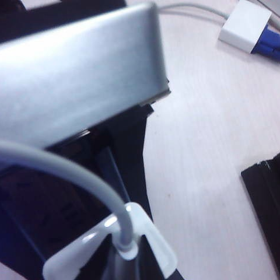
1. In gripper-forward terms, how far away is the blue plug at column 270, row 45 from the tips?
Around 20.3 cm.
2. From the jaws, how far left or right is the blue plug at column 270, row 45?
11.9 cm to the right.
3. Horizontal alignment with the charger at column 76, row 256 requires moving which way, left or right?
Left.
